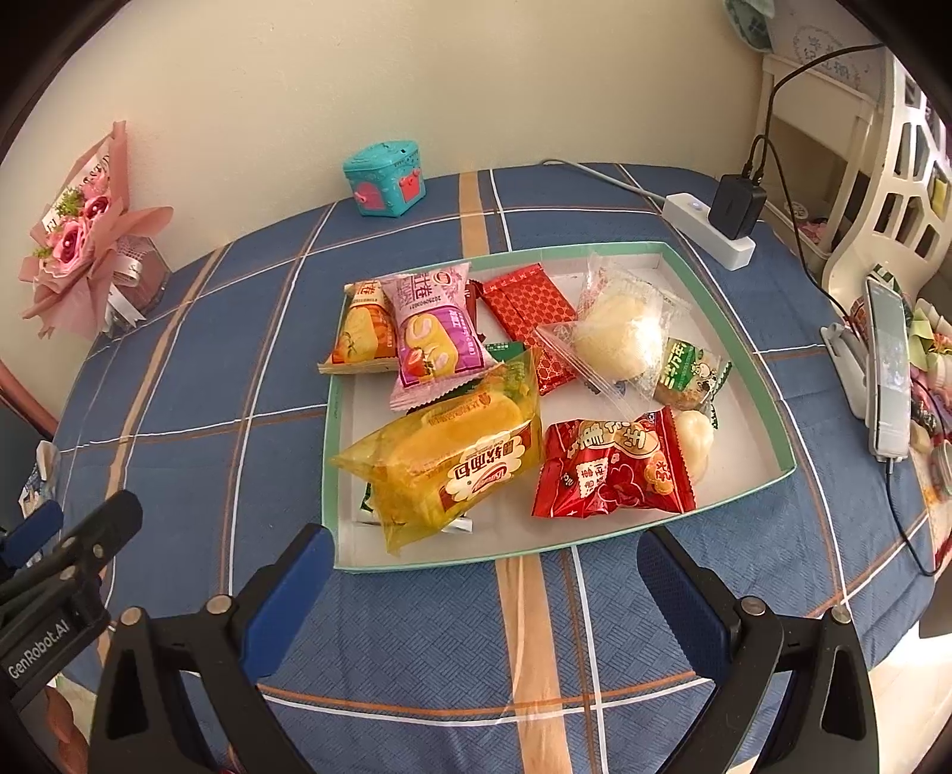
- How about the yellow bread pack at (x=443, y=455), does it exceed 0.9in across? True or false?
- True.
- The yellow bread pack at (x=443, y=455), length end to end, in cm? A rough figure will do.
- Approximately 9cm.
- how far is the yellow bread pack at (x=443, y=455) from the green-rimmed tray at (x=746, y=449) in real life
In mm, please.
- Close to 209mm.
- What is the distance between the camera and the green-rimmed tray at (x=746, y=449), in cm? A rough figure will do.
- It's roughly 21cm from the lens.
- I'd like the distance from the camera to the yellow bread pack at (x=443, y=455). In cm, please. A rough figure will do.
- Depth: 15cm.
